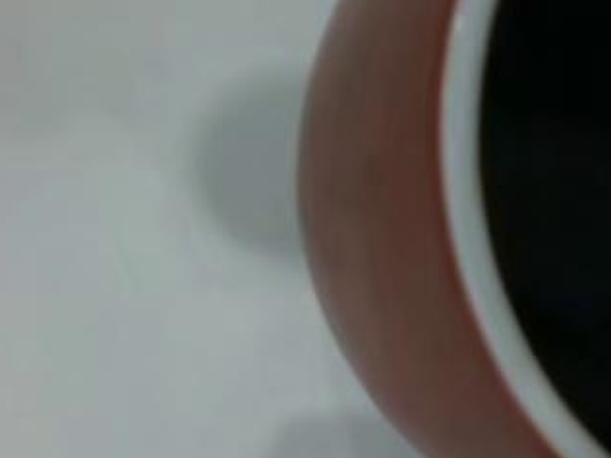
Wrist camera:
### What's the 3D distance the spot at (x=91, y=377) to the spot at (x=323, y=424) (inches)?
1.6 inches

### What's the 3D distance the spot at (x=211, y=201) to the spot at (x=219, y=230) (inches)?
0.2 inches

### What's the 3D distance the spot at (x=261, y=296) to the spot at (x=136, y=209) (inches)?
1.0 inches

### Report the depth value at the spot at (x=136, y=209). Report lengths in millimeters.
195 millimeters

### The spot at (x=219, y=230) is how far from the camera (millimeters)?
196 millimeters

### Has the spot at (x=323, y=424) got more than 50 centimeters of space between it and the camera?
Nope

